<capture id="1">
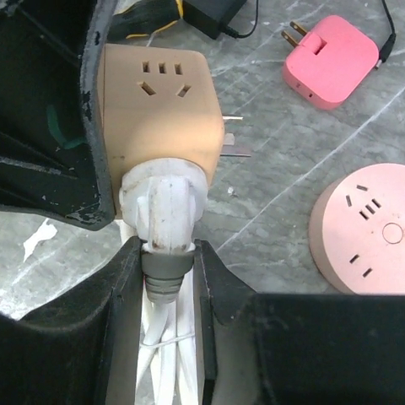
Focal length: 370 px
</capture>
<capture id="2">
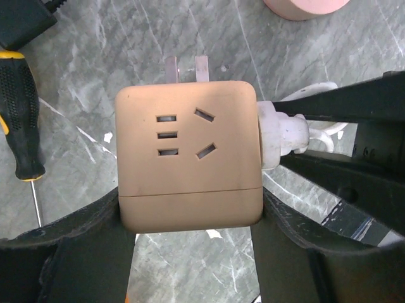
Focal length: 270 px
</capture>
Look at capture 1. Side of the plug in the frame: right.
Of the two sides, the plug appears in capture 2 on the left.
